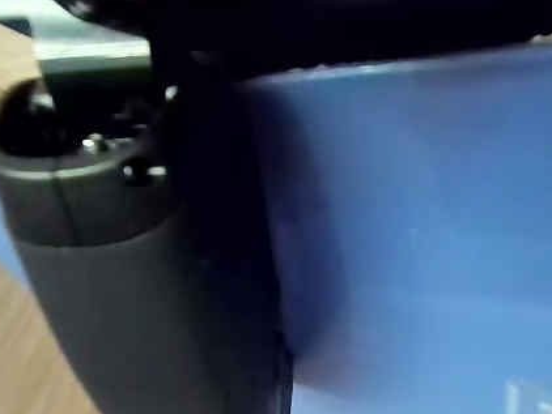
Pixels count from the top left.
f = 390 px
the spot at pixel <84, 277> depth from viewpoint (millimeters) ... 61
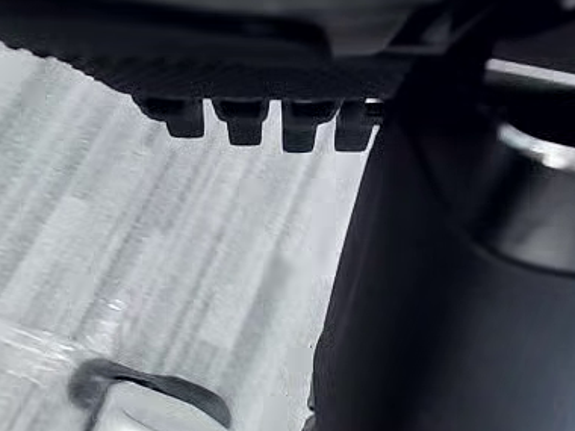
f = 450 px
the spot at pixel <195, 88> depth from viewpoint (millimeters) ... 67
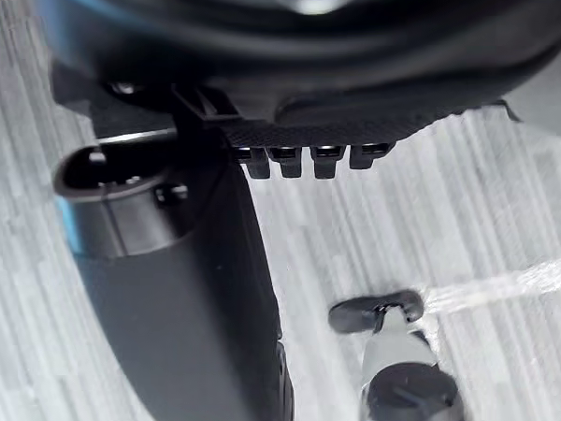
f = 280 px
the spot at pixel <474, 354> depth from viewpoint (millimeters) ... 561
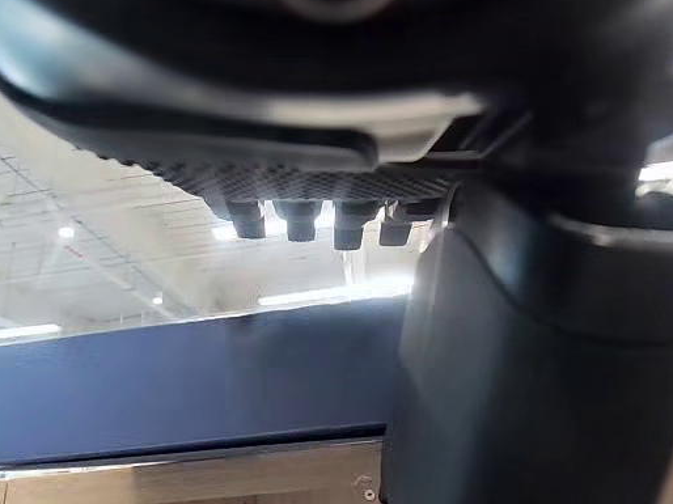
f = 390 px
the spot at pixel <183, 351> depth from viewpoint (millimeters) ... 130
